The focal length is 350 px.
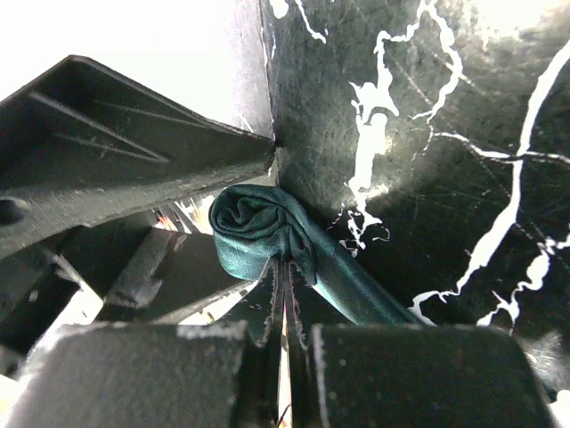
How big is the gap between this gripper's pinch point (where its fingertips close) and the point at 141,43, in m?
0.153

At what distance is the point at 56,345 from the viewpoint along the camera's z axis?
0.034 m

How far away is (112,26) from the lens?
0.764ft

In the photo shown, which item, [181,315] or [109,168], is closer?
[109,168]

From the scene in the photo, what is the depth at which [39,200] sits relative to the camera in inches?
3.79

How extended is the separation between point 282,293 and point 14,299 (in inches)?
4.13

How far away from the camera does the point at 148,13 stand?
0.166m

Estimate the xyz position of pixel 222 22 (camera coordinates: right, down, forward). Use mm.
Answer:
(-22, -64, 114)

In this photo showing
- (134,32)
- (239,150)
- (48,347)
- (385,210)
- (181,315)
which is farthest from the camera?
(134,32)

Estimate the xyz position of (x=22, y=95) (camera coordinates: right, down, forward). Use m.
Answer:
(-0.080, -0.037, 0.104)

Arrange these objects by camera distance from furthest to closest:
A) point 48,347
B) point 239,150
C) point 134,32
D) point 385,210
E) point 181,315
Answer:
point 134,32 → point 181,315 → point 239,150 → point 385,210 → point 48,347

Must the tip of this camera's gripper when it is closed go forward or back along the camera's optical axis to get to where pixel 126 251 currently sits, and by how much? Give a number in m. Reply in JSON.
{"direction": "forward", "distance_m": 0.029}

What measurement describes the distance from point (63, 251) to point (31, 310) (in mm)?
26

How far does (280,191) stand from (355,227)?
4.0 centimetres

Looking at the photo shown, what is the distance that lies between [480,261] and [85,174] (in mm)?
109

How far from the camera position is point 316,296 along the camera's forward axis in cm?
9.9

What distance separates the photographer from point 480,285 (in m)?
0.080

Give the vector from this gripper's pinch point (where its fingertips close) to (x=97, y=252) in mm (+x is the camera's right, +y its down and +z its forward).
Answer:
(-88, -3, 14)

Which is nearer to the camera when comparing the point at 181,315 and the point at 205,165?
the point at 205,165

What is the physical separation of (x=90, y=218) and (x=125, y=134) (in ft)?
0.094

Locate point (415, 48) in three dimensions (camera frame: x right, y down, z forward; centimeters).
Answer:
(2.3, -3.1, 6.3)

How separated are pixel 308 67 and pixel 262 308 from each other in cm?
6.4

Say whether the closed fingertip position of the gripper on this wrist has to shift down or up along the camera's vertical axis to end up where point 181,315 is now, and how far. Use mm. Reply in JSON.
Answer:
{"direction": "down", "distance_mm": 27}

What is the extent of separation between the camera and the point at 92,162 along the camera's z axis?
0.348 feet

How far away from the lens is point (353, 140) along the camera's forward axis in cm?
9.1

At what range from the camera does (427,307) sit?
4.02 inches

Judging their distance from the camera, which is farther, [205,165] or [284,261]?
[284,261]
